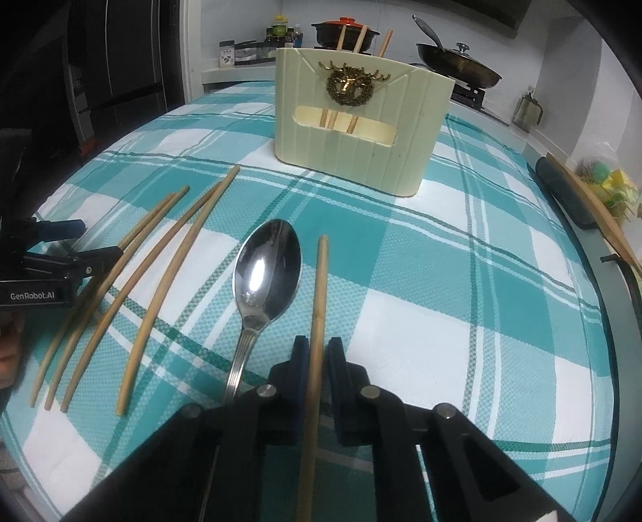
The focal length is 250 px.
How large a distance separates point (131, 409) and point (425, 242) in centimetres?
22.9

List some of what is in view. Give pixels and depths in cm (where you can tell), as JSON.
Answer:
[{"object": "frying pan", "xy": [458, 60]}, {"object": "metal spoon", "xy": [264, 276], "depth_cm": 12.9}, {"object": "cream utensil holder", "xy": [353, 124], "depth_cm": 17.8}, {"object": "single chopstick", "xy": [318, 289], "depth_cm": 14.5}]

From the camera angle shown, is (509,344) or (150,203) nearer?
(509,344)

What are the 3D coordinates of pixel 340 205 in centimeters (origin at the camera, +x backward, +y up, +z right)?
(-19.9, 6.0, 1.9)

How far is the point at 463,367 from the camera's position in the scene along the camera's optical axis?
12.2 cm

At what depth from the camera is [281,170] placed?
0.227 meters

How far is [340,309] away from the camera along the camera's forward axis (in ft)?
0.462

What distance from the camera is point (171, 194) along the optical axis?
195 millimetres

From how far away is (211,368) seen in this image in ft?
0.370

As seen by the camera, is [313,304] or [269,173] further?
[269,173]

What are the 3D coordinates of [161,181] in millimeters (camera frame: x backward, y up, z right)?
(-211, 103, -167)

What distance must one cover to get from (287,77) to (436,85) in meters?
0.124

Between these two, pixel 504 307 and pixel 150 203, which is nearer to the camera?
pixel 504 307

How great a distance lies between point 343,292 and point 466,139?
0.490m

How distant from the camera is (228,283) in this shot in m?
0.145

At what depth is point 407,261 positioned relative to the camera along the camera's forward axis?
6.59 inches

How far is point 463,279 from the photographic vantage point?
162 millimetres

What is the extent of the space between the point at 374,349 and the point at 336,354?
37 mm
